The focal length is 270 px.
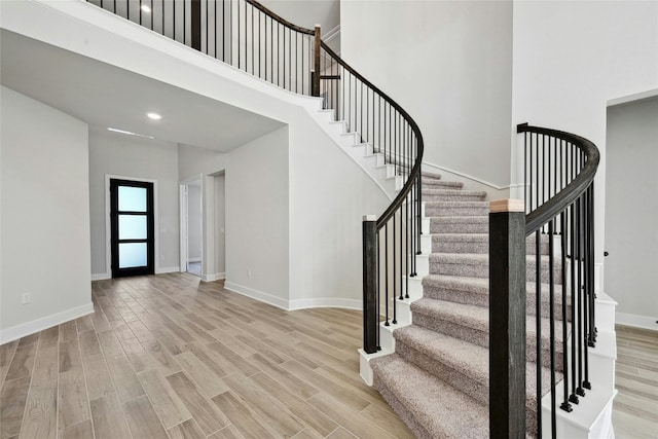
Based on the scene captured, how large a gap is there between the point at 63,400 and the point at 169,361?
0.63 meters

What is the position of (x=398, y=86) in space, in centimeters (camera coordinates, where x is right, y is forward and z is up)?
(117, 451, 224)

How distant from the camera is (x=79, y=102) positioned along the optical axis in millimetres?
2971

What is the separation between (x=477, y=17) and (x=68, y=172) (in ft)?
18.9

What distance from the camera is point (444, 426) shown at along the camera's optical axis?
4.24 feet

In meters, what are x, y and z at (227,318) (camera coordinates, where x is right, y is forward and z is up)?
(-1.25, 3.30, -1.22)

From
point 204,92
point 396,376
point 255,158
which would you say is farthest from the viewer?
point 255,158

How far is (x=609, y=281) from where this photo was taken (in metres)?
3.14

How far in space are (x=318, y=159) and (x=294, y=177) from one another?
1.38 feet

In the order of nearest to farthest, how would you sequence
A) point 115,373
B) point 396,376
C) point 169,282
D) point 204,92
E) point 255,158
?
point 396,376 < point 115,373 < point 204,92 < point 255,158 < point 169,282

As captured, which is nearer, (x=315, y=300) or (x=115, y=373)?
(x=115, y=373)

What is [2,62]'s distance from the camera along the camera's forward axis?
227cm

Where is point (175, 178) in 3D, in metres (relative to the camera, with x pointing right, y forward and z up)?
(-3.90, 6.76, 1.04)

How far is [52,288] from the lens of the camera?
3113 millimetres

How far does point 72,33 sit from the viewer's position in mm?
2109

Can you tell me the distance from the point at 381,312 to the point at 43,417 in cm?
292

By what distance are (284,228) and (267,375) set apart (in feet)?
6.52

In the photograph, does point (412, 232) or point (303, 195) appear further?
point (303, 195)

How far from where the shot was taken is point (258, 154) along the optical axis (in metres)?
4.24

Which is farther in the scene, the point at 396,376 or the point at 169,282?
the point at 169,282

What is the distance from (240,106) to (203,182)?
124 inches

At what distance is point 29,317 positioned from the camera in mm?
2854

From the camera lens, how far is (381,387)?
1782 millimetres
